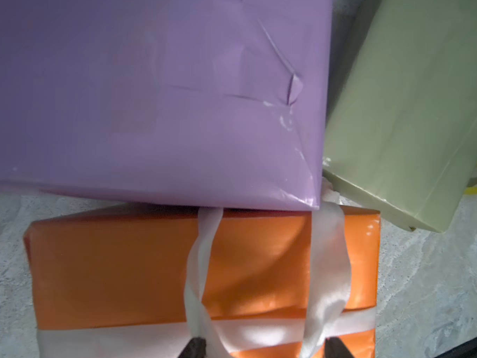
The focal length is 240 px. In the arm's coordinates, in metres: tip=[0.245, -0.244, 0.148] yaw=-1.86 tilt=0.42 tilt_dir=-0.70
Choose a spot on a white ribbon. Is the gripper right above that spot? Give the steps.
White ribbon: at (329, 289)
Where the gripper would land: (251, 302)
Offset right in the picture ≈ 0.039 m
Offset up in the picture ≈ 0.010 m
Picture right, in the arm's axes = (cos(yaw), sin(yaw)) = (cos(-1.86), sin(-1.86)) = (-0.285, -0.958)
Picture up, in the arm's axes = (-sin(yaw), cos(yaw)) = (0.958, -0.285)
Move = offset right × picture right + offset up × picture up = 0.039 × (-0.285, -0.958) + 0.010 × (0.958, -0.285) = (-0.002, -0.040) m
New position = tip + move = (0.245, -0.244) + (-0.002, -0.040) = (0.243, -0.284) m
Distance to move = √((-0.002)² + (-0.040)²) = 0.040 m
Lined up (within 0.02 m)? 0.040 ≥ 0.02, so no
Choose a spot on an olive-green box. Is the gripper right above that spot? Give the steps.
Olive-green box: at (406, 107)
Where the gripper would land: (251, 302)
Offset right in the picture ≈ 0.130 m
Offset up in the picture ≈ 0.121 m
Picture right, in the arm's axes = (cos(yaw), sin(yaw)) = (cos(-1.86), sin(-1.86)) = (-0.285, -0.958)
Picture up, in the arm's axes = (-sin(yaw), cos(yaw)) = (0.958, -0.285)
Move = offset right × picture right + offset up × picture up = 0.130 × (-0.285, -0.958) + 0.121 × (0.958, -0.285) = (0.079, -0.159) m
New position = tip + move = (0.245, -0.244) + (0.079, -0.159) = (0.324, -0.403) m
Distance to move = √(0.079² + (-0.159)²) = 0.178 m
Lined up (within 0.02 m)? 0.178 ≥ 0.02, so no
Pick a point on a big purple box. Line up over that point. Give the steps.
Big purple box: at (113, 88)
Where the gripper would land: (251, 302)
Offset right in the picture ≈ -0.054 m
Offset up in the picture ≈ 0.093 m
Picture right, in the arm's axes = (cos(yaw), sin(yaw)) = (cos(-1.86), sin(-1.86)) = (-0.285, -0.958)
Picture up, in the arm's axes = (-sin(yaw), cos(yaw)) = (0.958, -0.285)
Move = offset right × picture right + offset up × picture up = -0.054 × (-0.285, -0.958) + 0.093 × (0.958, -0.285) = (0.104, 0.025) m
New position = tip + move = (0.245, -0.244) + (0.104, 0.025) = (0.349, -0.219) m
Distance to move = √(0.104² + 0.025²) = 0.107 m
Already lined up (within 0.02 m)? 0.107 ≥ 0.02, so no
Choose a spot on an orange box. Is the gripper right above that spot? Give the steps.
Orange box: at (113, 267)
Where the gripper would land: (251, 302)
Offset right in the picture ≈ -0.069 m
Offset up in the picture ≈ 0.023 m
Picture right, in the arm's axes = (cos(yaw), sin(yaw)) = (cos(-1.86), sin(-1.86)) = (-0.285, -0.958)
Picture up, in the arm's axes = (-sin(yaw), cos(yaw)) = (0.958, -0.285)
Move = offset right × picture right + offset up × picture up = -0.069 × (-0.285, -0.958) + 0.023 × (0.958, -0.285) = (0.042, 0.060) m
New position = tip + move = (0.245, -0.244) + (0.042, 0.060) = (0.287, -0.184) m
Distance to move = √(0.042² + 0.060²) = 0.073 m
Lined up (within 0.02 m)? 0.073 ≥ 0.02, so no
